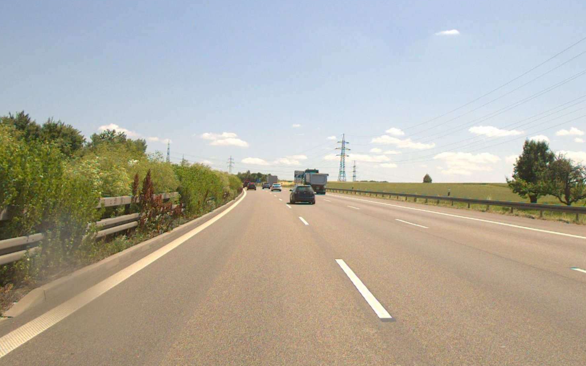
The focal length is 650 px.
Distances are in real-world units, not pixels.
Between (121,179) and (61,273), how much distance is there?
633 cm

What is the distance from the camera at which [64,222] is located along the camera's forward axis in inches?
408

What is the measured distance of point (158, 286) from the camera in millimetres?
9759

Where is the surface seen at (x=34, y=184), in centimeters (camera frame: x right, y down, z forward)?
(-368, 2, 933)

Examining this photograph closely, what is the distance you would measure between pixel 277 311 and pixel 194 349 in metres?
1.97

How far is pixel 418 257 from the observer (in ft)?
44.7

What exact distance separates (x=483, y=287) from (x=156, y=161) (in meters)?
17.1

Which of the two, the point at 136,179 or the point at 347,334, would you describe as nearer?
the point at 347,334

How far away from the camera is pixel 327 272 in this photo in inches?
450

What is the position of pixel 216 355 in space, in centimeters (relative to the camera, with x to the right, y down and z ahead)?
(-69, 147, 584)

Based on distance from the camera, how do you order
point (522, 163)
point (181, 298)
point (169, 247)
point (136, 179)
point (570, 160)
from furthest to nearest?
point (522, 163)
point (570, 160)
point (136, 179)
point (169, 247)
point (181, 298)

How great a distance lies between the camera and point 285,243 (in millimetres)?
16916

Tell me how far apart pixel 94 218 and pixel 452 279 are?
22.8 feet

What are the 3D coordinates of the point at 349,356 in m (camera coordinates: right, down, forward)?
(0.50, 1.46, 5.73)

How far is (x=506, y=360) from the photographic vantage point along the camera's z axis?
561 cm

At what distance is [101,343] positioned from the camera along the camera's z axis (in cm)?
635

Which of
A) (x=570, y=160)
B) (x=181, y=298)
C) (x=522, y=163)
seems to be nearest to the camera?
(x=181, y=298)

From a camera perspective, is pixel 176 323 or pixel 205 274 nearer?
pixel 176 323

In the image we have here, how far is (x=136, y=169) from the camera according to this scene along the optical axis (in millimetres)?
19202

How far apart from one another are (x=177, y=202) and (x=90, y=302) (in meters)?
14.2

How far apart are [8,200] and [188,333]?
370cm

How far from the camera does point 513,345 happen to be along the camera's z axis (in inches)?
246

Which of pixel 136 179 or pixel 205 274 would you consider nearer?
pixel 205 274
